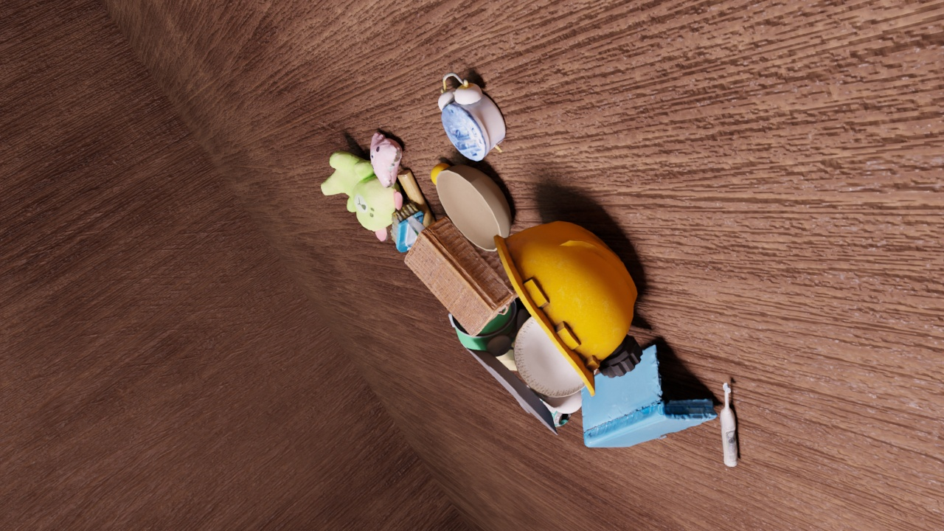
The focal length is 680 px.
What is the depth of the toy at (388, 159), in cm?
125.7
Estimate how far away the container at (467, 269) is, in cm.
117.3
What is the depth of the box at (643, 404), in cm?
102.7
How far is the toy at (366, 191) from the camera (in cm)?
138.9
